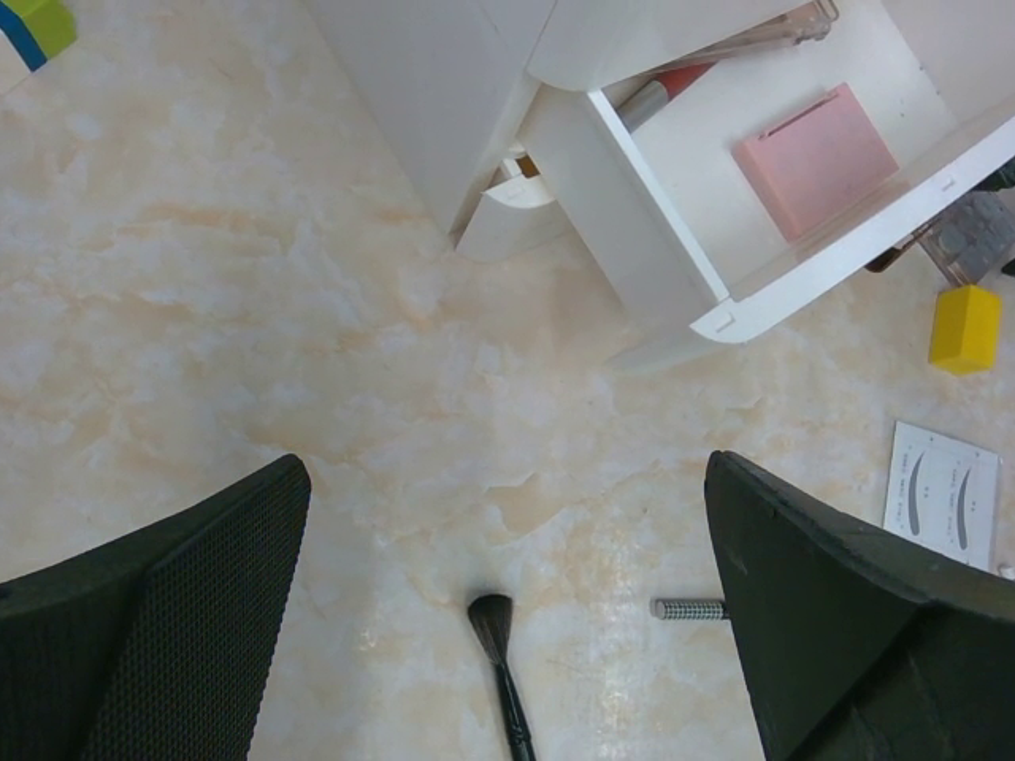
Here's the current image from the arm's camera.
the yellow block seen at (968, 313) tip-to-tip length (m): 0.057
